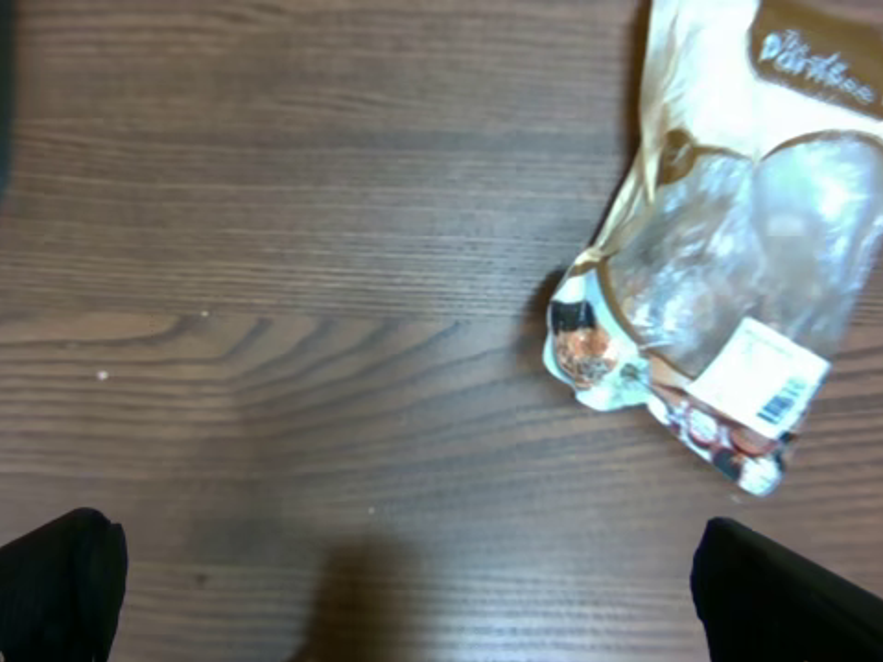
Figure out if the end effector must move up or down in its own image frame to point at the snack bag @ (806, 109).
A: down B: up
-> B
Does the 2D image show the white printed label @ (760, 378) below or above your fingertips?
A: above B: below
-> A
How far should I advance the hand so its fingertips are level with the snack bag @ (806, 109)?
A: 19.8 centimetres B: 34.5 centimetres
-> A
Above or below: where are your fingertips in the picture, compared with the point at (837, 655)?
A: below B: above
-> B
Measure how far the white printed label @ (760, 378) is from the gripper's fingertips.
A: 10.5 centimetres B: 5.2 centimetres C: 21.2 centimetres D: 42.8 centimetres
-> C
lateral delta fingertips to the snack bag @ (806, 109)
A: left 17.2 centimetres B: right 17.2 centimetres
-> B
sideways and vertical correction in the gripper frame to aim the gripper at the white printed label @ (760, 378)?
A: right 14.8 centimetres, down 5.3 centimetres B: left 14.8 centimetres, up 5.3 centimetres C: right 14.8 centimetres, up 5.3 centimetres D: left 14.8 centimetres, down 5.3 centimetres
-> A
